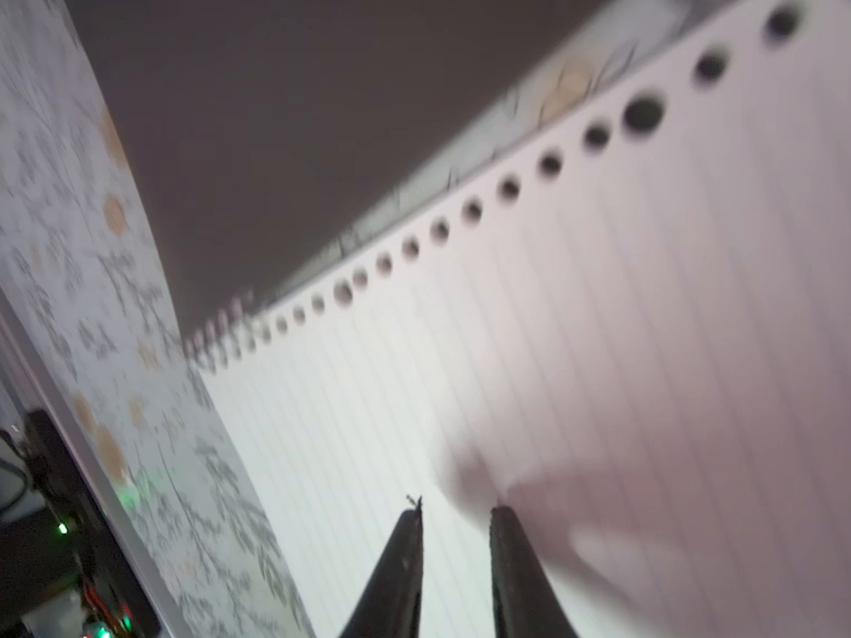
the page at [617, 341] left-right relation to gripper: right
